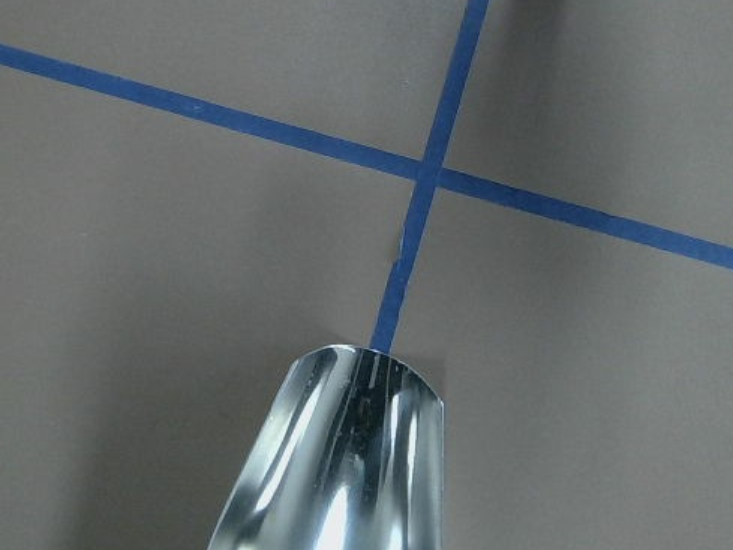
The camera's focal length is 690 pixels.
If you measured straight from the spot at [411, 77] to the spot at [192, 364] with a ruler, what would you get? Round it. Answer in a sentence.
=> It's about 0.17 m.
What's the as-the-crow-flies distance from the spot at [537, 394] to the spot at [194, 240]? Round it. Tell me briefly.
=> Estimated: 0.18 m.
Please tell me the depth of the spot at [537, 394] as seen from the camera. Round it. Answer in a sentence.
=> Its depth is about 0.33 m.
